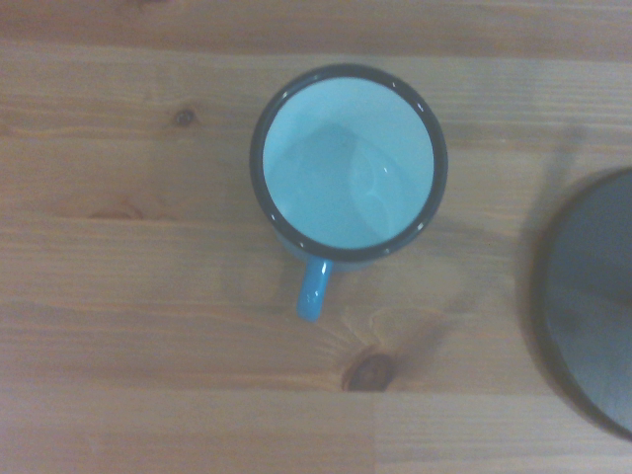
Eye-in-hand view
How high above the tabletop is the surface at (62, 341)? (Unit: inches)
0.0 inches
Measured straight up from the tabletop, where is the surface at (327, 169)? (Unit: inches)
0.6 inches
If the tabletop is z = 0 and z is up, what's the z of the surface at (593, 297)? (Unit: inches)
0.6 inches
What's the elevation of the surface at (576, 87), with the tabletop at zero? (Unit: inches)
0.0 inches
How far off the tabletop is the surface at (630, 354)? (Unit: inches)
0.7 inches
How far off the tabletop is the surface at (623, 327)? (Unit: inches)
0.7 inches
